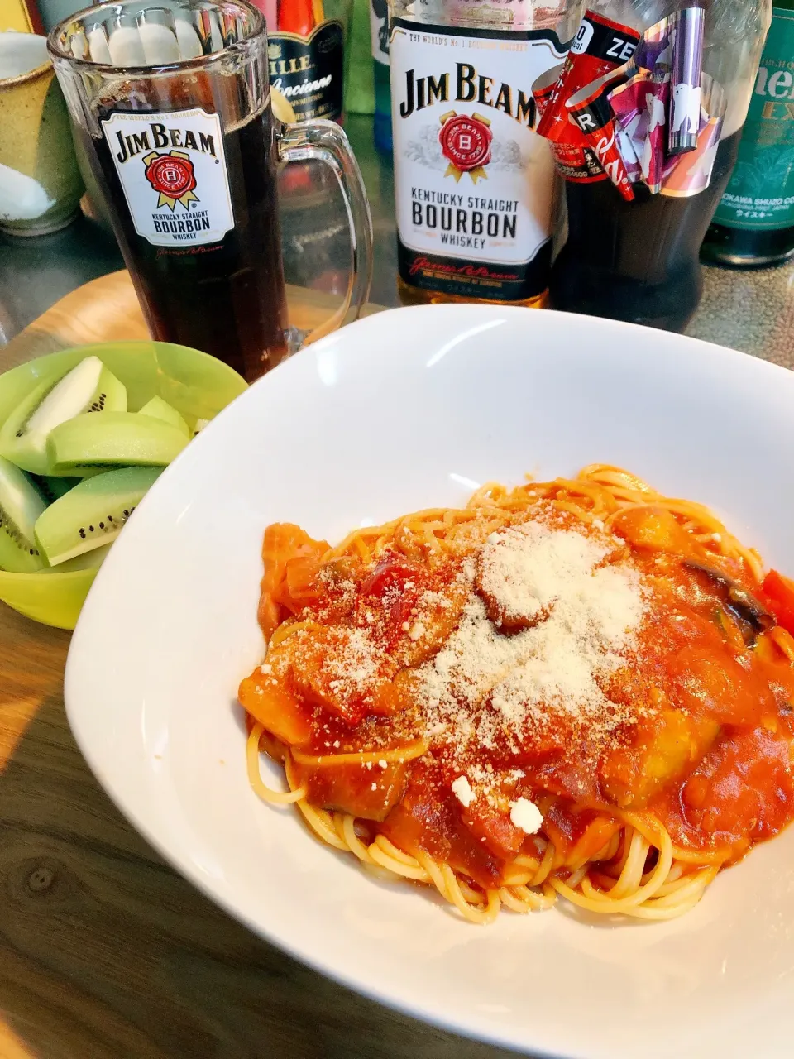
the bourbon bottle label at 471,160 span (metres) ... 0.105
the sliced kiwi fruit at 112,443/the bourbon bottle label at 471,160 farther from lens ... bourbon bottle label
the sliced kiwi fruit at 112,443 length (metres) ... 0.047
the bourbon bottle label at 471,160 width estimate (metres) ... 0.060
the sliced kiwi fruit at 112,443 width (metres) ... 0.018
